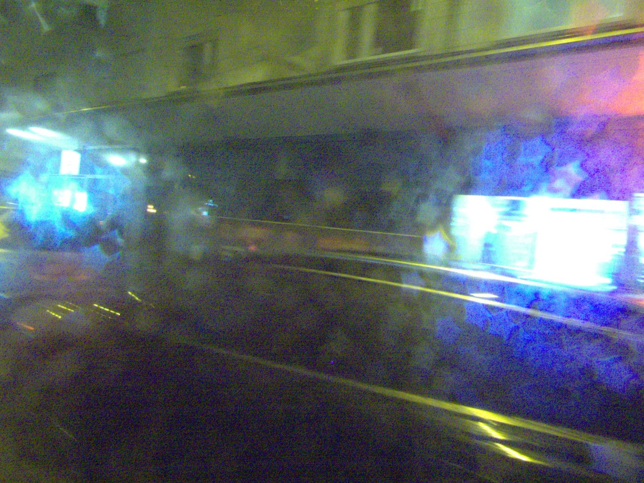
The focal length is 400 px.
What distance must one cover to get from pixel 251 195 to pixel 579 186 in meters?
9.28

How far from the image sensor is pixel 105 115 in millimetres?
9440

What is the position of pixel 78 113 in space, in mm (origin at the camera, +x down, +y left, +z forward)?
(-2925, 5795, 9791)

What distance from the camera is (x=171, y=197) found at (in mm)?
10783

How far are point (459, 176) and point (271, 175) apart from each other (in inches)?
164

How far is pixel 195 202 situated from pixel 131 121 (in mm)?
2320

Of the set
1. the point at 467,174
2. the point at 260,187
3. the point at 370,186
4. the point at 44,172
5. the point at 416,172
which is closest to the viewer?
the point at 467,174

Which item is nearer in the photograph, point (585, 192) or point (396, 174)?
point (585, 192)

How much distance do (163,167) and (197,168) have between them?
1.47 m

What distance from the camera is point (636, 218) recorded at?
5284mm

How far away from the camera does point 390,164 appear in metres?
7.31

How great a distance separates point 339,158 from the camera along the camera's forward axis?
313 inches

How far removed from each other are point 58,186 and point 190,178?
364 inches

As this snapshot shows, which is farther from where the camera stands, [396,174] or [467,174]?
[396,174]

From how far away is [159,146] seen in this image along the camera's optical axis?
11.2 m

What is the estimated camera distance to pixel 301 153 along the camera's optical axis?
8518 millimetres

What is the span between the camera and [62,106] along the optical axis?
11.6m

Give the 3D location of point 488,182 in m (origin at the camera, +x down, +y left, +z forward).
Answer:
(-0.91, -2.69, 6.31)

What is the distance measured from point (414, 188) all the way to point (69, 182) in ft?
42.0

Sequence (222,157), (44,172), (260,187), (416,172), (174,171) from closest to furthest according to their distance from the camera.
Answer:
1. (416,172)
2. (222,157)
3. (174,171)
4. (260,187)
5. (44,172)

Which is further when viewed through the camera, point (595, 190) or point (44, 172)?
point (44, 172)

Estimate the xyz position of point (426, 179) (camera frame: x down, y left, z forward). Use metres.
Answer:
(-1.03, -1.80, 6.85)

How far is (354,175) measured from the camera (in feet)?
25.2
